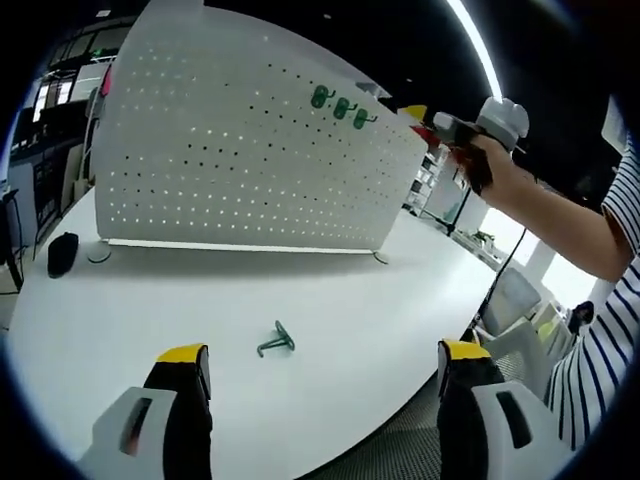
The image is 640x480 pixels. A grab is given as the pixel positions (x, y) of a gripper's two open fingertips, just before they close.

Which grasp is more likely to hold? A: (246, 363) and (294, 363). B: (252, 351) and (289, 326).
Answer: B

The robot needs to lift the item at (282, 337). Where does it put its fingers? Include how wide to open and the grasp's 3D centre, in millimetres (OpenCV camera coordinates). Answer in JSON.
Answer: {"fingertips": [[262, 336], [295, 340]], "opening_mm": 44, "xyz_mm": [-54, 116, 247]}

